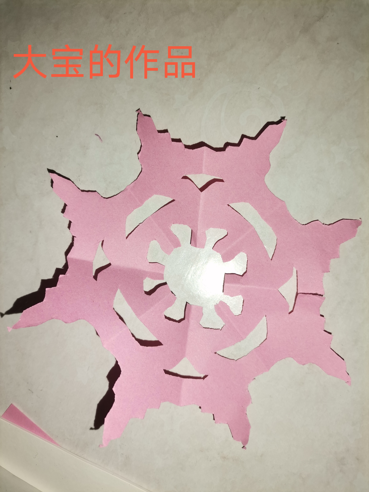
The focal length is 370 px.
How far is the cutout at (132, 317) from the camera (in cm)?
23.0
